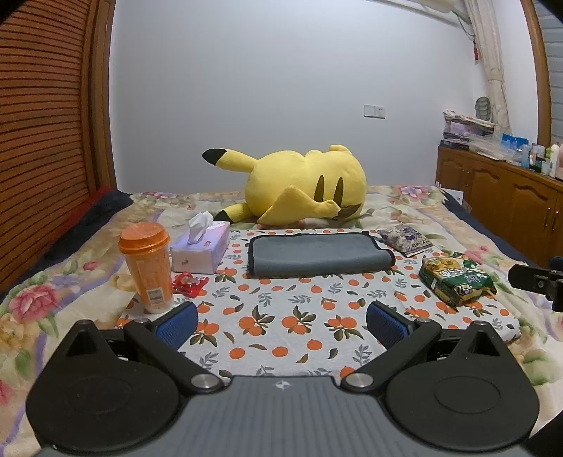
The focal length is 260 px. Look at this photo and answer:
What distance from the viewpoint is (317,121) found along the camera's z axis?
5.602ft

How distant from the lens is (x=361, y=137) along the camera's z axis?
1.766 metres

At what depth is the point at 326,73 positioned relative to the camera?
1558 millimetres

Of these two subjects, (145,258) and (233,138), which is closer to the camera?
(145,258)

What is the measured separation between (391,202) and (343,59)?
49.09 inches

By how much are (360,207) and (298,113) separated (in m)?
1.181

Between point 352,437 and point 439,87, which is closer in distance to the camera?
point 352,437

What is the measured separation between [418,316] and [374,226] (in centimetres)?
47.2

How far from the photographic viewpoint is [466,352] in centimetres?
6.3

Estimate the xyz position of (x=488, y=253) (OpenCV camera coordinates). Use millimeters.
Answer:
(636, 32, 630)

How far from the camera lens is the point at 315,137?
1757 millimetres

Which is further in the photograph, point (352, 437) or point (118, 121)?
point (118, 121)

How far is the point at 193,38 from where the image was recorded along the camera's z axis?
4.464 feet

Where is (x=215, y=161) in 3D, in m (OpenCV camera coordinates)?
(-0.214, -0.253, 0.763)

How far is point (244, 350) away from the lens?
33.1cm

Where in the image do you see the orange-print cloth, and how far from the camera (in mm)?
[282,316], 401 mm

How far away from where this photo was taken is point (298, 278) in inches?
19.88

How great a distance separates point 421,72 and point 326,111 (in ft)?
2.979
